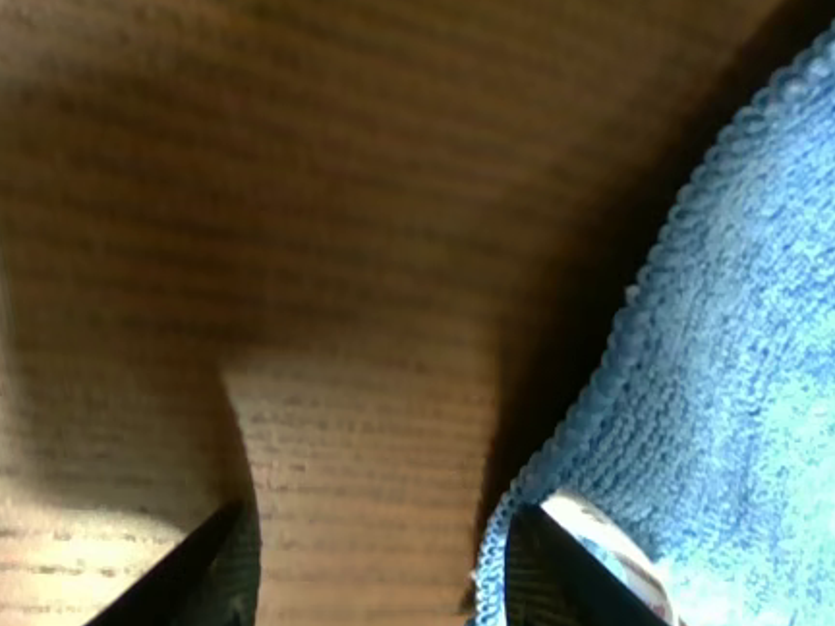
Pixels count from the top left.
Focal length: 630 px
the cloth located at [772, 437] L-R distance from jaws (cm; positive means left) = -7.6
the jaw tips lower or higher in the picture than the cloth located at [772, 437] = lower
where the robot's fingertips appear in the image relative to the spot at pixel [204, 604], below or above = above
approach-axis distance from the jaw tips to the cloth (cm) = 2.5
